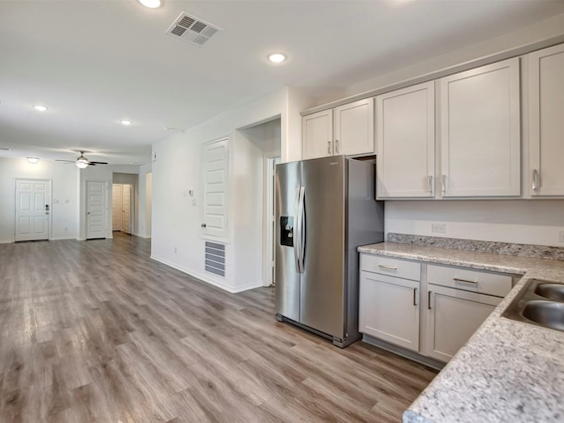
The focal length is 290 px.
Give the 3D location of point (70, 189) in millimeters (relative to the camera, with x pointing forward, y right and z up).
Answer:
(9795, -7383, 778)

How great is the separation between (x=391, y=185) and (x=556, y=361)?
218 cm

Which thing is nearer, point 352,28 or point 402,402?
point 402,402

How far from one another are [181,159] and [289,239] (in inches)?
140

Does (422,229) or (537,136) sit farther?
(422,229)

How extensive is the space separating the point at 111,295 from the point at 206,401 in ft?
9.55

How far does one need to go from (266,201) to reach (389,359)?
9.42ft

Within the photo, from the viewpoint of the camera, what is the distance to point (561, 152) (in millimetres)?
2086

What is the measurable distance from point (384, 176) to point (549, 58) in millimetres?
1370

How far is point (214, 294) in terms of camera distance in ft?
14.1

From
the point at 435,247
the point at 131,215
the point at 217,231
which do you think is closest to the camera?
the point at 435,247

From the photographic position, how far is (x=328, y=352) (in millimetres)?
2666

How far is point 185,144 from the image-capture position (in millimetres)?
5597

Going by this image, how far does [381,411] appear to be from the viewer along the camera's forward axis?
1.93m

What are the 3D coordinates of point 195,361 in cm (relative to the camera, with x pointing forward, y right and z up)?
(247, -75, -129)

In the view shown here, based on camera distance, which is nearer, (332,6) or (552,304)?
(552,304)

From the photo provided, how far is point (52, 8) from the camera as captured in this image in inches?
80.6

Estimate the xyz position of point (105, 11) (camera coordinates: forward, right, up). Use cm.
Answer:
(210, -131, 148)

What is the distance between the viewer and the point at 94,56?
2709mm

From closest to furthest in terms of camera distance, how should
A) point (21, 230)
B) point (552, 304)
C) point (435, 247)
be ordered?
point (552, 304), point (435, 247), point (21, 230)

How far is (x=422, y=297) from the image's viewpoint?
8.06 feet

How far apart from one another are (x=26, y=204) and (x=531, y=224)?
12.2 m

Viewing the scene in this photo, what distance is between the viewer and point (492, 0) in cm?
211
